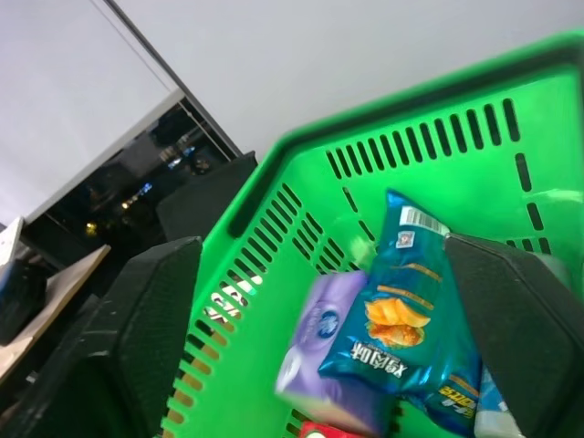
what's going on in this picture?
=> a gripper with two dark fingers is reaching toward a green plastic basket that holds a few packaged items, including a shiny blue snack bag and a purple pack.
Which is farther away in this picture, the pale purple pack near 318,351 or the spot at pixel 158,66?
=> Of the two, the pale purple pack near 318,351 and the spot at pixel 158,66, the farther is the spot at pixel 158,66.
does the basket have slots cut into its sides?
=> yes, there are rows of slots along its sides.
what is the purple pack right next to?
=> a shiny blue snack bag
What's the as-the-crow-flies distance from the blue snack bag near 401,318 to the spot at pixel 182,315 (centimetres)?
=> The vector from the blue snack bag near 401,318 to the spot at pixel 182,315 has a length of 20.5 centimeters.
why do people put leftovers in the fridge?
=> the cold slows down spoiling, so the food stays good for longer.
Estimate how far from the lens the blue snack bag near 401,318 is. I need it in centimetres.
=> The blue snack bag near 401,318 sits 25.6 centimeters from the camera.
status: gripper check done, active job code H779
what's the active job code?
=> the active job code is H779.
